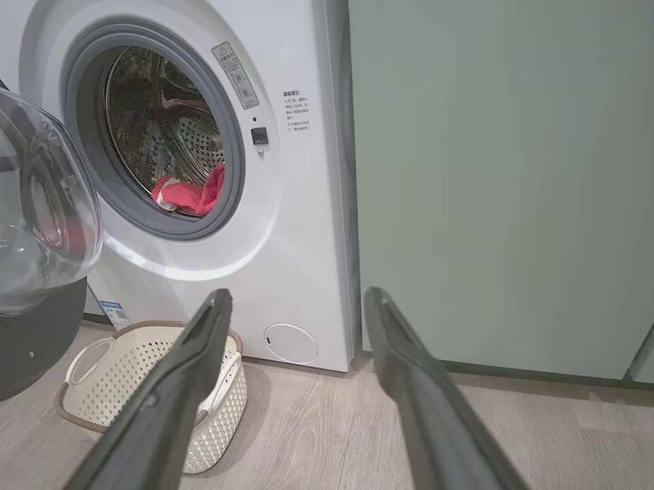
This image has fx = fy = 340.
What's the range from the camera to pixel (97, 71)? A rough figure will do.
53 cm

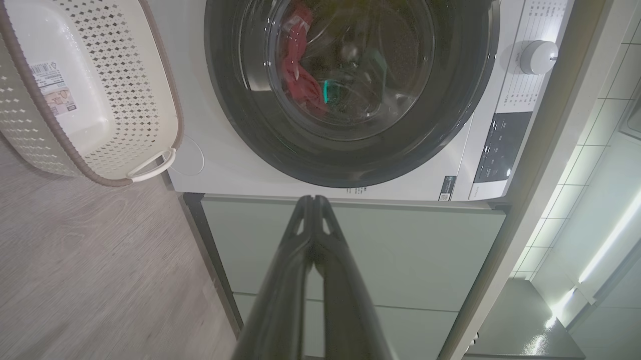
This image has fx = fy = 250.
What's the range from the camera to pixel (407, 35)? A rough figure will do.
46 cm

